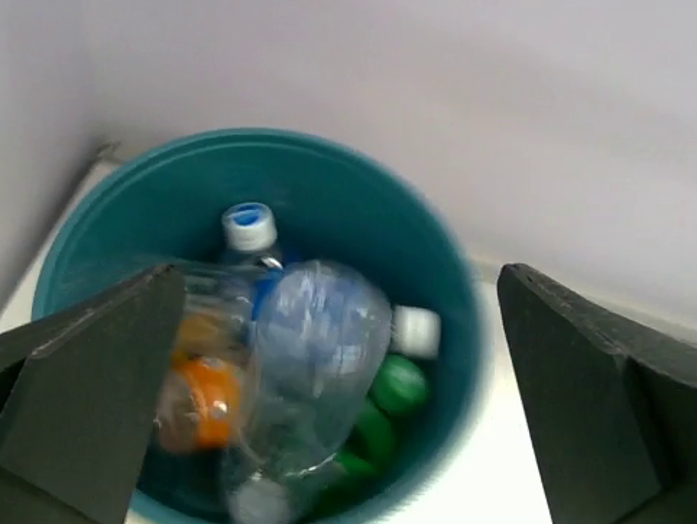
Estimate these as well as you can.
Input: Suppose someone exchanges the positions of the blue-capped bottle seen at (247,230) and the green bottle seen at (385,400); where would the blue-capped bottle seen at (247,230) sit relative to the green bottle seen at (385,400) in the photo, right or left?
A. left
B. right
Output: B
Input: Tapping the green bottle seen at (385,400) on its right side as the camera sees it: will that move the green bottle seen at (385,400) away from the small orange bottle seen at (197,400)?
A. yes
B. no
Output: B
